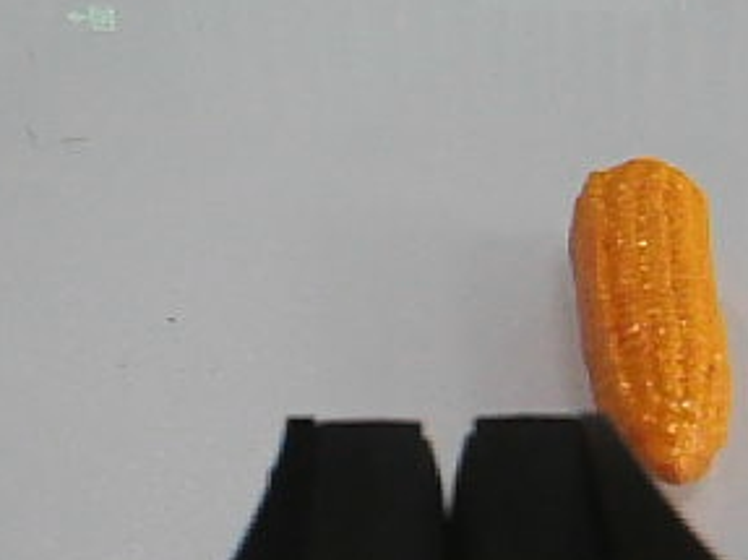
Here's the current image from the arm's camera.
I'd like to know the width of the corn. Measure in cm. Use a full sentence.
Answer: To fit around the corn, the fingers should spread 4 centimeters.
Please report the distance between the lens and the corn. Measure in cm. Use a full sentence.
Answer: The corn has a depth from the camera of 40 centimeters.
